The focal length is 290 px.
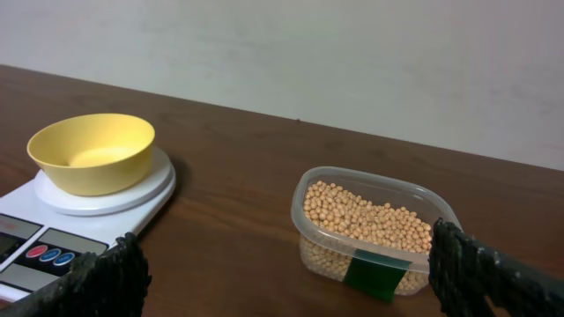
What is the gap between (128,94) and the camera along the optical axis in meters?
0.64

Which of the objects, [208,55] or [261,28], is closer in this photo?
[261,28]

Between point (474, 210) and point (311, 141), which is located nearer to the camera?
point (474, 210)

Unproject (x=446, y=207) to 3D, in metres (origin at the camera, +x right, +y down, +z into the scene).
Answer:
(0.170, 0.051, 0.289)

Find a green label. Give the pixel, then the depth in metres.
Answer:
[374, 275], 0.253 metres

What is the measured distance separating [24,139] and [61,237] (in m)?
0.27

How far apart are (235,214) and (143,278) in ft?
0.86

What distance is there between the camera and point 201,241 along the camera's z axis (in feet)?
1.02

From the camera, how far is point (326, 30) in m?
0.52

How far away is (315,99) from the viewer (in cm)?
58.3

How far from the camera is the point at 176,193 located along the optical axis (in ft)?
1.22

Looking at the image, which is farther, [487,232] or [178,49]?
[178,49]

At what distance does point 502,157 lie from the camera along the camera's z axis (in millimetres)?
562

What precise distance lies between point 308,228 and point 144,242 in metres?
0.18

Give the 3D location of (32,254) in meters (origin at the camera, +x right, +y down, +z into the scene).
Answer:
(-0.219, 0.087, 0.251)

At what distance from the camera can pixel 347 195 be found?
0.32 m

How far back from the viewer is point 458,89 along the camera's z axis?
0.52 m

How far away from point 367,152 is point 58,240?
0.47 m
